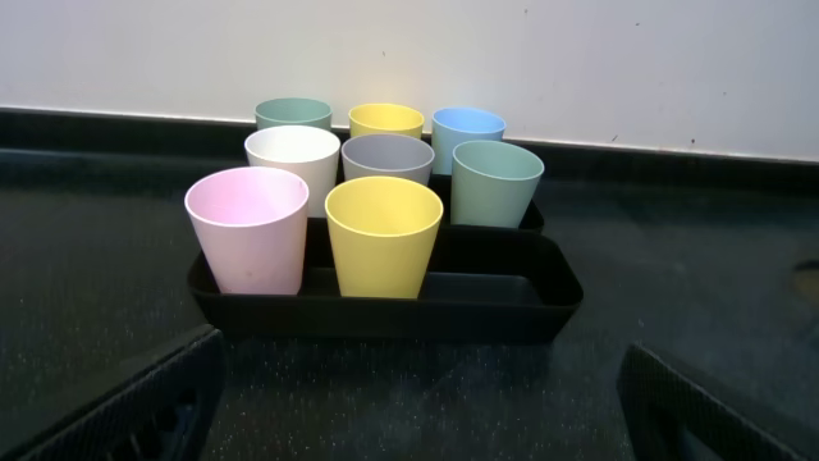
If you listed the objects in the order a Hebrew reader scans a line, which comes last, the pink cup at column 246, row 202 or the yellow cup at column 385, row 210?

the pink cup

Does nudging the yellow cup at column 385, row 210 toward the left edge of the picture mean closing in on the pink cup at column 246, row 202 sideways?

yes

